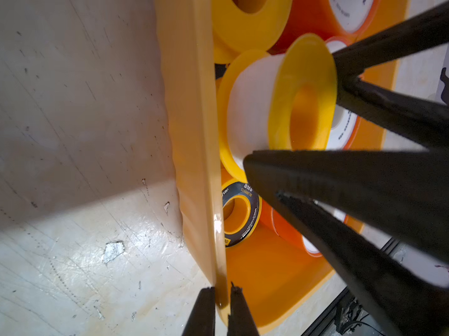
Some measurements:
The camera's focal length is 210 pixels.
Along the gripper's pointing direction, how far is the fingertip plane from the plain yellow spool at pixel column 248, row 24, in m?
0.049 m
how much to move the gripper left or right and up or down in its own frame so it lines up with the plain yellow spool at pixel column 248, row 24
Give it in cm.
1.3 cm to the right; 10.4 cm up
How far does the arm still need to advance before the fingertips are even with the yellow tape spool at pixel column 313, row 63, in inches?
1.1 in
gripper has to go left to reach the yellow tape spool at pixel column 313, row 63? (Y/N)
N
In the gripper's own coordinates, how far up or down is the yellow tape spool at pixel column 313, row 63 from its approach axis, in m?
0.089 m up
